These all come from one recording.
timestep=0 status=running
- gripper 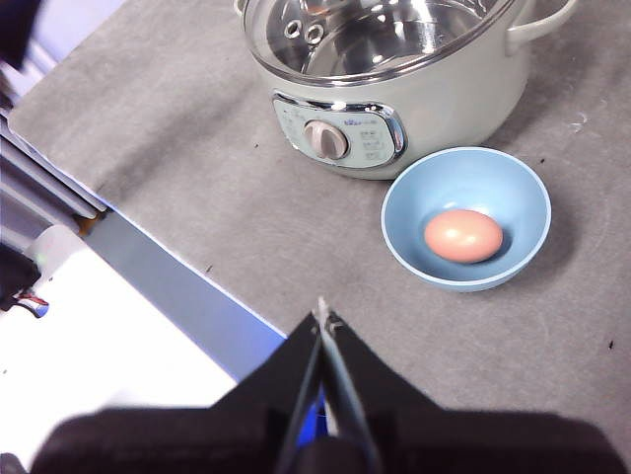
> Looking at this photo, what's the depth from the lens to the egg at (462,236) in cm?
34.5 centimetres
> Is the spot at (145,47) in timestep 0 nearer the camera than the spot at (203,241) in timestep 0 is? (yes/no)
No
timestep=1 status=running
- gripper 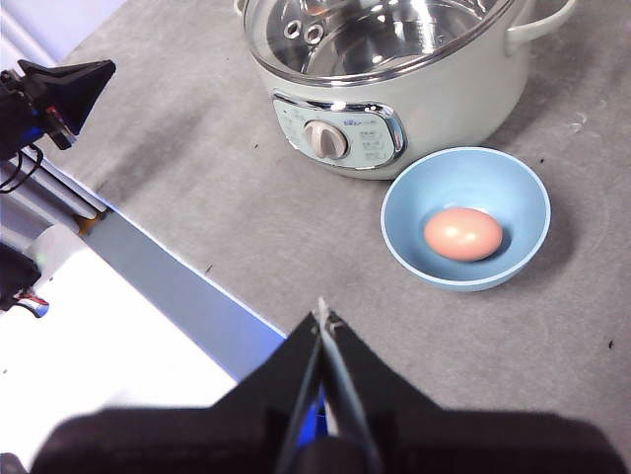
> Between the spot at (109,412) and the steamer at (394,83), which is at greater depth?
The steamer at (394,83)
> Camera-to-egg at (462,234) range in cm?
34.5 centimetres
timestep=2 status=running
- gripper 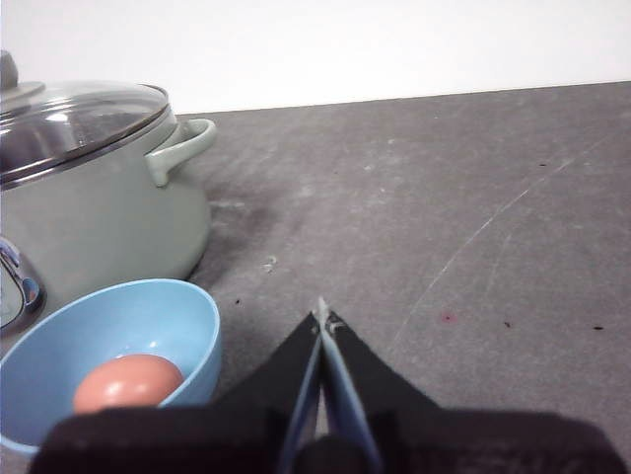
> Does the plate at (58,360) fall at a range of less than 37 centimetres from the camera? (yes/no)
Yes
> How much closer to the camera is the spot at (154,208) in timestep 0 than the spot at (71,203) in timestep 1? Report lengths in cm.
106.9 centimetres
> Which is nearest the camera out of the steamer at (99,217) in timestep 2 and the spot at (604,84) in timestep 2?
The steamer at (99,217) in timestep 2
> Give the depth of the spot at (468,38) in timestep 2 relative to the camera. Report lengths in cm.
67.9 centimetres
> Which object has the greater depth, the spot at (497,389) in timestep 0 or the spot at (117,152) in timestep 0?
The spot at (117,152) in timestep 0
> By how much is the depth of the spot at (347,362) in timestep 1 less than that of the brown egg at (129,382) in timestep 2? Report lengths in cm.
14.8 centimetres
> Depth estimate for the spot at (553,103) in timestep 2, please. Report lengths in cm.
61.9 centimetres
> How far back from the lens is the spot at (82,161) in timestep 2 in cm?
27.1 centimetres
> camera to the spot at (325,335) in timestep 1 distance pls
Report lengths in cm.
11.2 centimetres
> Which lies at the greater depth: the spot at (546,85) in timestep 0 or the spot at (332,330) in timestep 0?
The spot at (546,85) in timestep 0
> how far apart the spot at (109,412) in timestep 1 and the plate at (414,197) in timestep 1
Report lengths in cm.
34.5 centimetres
